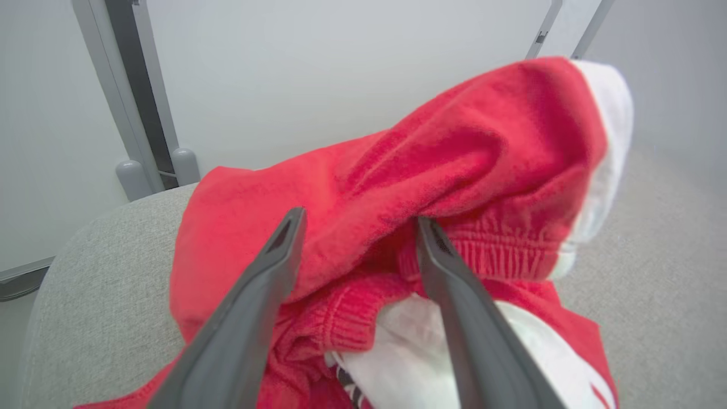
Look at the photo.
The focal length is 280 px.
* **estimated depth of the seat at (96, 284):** 186 millimetres
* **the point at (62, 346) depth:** 156 millimetres
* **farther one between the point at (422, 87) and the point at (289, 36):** the point at (422, 87)
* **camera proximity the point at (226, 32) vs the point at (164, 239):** the point at (164, 239)
